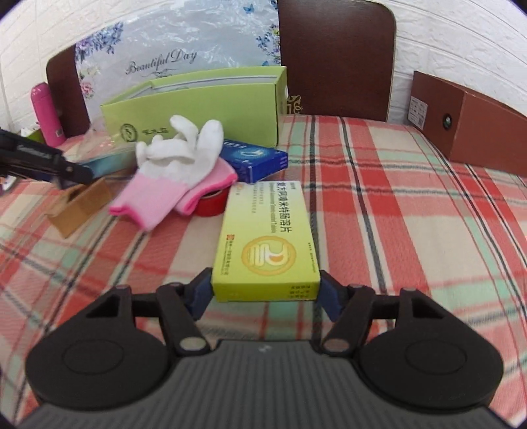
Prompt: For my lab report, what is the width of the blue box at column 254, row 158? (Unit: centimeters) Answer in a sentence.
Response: Measured across, the blue box at column 254, row 158 comes to 6 cm.

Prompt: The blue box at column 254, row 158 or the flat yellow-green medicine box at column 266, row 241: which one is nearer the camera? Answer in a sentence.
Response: Of the blue box at column 254, row 158 and the flat yellow-green medicine box at column 266, row 241, the camera is closer to the flat yellow-green medicine box.

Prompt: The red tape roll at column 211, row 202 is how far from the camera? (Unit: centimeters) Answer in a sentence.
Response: The distance between the lens and the red tape roll at column 211, row 202 is 22 cm.

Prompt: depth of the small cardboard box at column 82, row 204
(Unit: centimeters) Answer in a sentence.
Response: In camera coordinates, the small cardboard box at column 82, row 204 has a depth of 22 cm.

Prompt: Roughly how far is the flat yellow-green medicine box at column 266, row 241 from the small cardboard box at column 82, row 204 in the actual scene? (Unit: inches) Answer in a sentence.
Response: Measured point to point, the flat yellow-green medicine box at column 266, row 241 and the small cardboard box at column 82, row 204 are 9 in apart.

